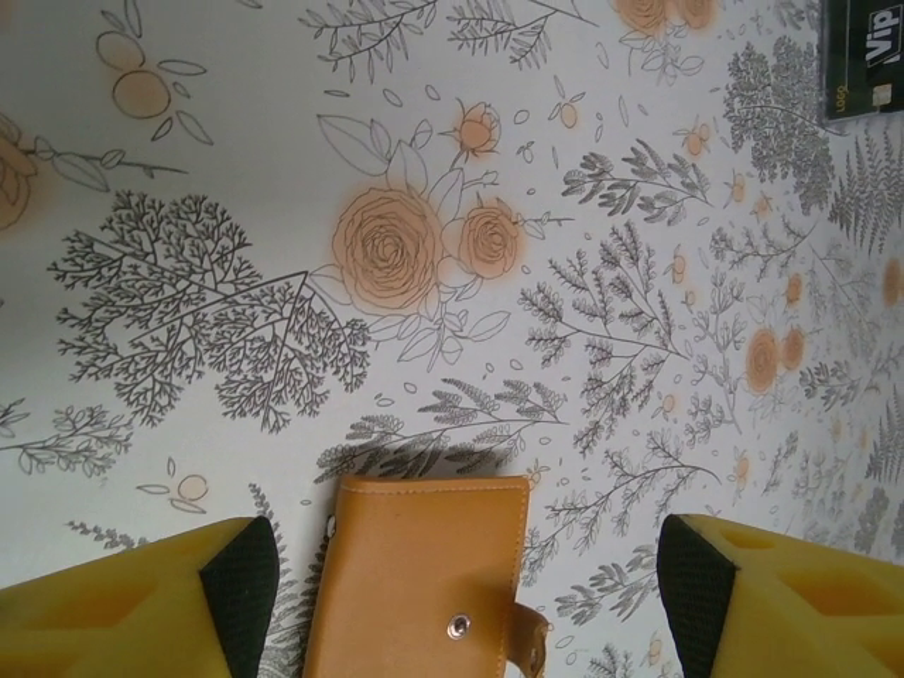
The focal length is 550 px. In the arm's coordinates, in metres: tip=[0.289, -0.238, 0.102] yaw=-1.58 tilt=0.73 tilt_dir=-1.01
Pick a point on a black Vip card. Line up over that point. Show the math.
Black Vip card: pixel (862, 28)
Spot straight below the gripper: (287, 438)
Offset right in the picture ≈ 0.351 m
Offset up in the picture ≈ 0.199 m
Picture right, in the arm's axes = (cos(yaw), sin(yaw)) = (cos(-1.58), sin(-1.58)) = (-0.009, -1.000)
Picture up, in the arm's axes = (-sin(yaw), cos(yaw)) = (1.000, -0.009)
Move = offset right × picture right + offset up × picture up = 0.351 × (-0.009, -1.000) + 0.199 × (1.000, -0.009) = (0.196, -0.353) m
Goal = tip + move = (0.289, -0.238) + (0.196, -0.353) = (0.485, -0.591) m
Length of the move = √(0.196² + (-0.353)²) = 0.404 m
Lined up already (within 0.02 m)? 0.404 ≥ 0.02, so no
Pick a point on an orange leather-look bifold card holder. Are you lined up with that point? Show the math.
Orange leather-look bifold card holder: pixel (415, 601)
Spot straight below the gripper: (287, 438)
Offset right in the picture ≈ 0.036 m
Offset up in the picture ≈ -0.058 m
Picture right, in the arm's axes = (cos(yaw), sin(yaw)) = (cos(-1.58), sin(-1.58)) = (-0.009, -1.000)
Picture up, in the arm's axes = (-sin(yaw), cos(yaw)) = (1.000, -0.009)
Move = offset right × picture right + offset up × picture up = 0.036 × (-0.009, -1.000) + (-0.058) × (1.000, -0.009) = (-0.058, -0.035) m
Goal = tip + move = (0.289, -0.238) + (-0.058, -0.035) = (0.231, -0.273) m
Length of the move = √((-0.058)² + (-0.035)²) = 0.068 m
Lined up (within 0.02 m)? 0.068 ≥ 0.02, so no
